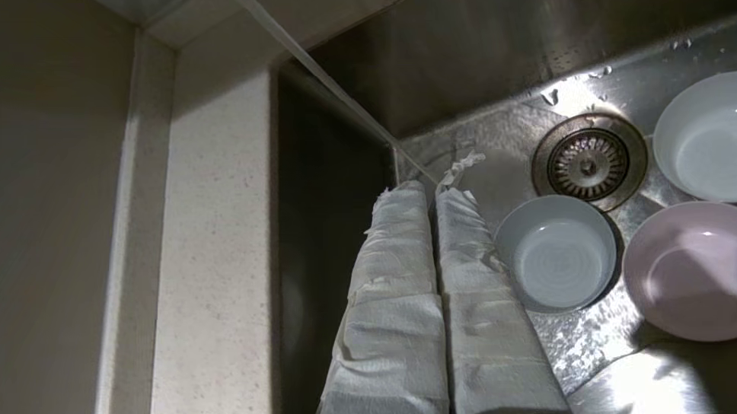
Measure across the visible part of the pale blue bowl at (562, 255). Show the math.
Physical size ≈ 11.7 cm
Endpoints: (535, 198), (587, 305)
Size in the image = √((587 − 535)² + (305 − 198)²) = 119 px
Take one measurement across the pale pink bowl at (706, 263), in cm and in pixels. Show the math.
Physical size ≈ 11.9 cm
Endpoints: (706, 202), (706, 341)
Size in the image = 341 − 202 = 139 px
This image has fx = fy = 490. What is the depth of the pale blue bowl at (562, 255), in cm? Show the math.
Depth = focal length × physical size ÷ size in the image = 490 × 11.7 ÷ 119 = 48.2 cm
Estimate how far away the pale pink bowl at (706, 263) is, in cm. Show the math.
Depth = focal length × physical size ÷ size in the image = 490 × 11.9 ÷ 139 = 41.9 cm
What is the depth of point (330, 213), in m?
0.519
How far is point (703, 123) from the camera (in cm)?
45.9
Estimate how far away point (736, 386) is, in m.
0.408
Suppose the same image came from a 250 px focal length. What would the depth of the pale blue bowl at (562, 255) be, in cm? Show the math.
Depth = focal length × physical size ÷ size in the image = 250 × 11.7 ÷ 119 = 24.6 cm
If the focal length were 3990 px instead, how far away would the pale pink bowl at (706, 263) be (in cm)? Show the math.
Depth = focal length × physical size ÷ size in the image = 3990 × 11.9 ÷ 139 = 341.6 cm
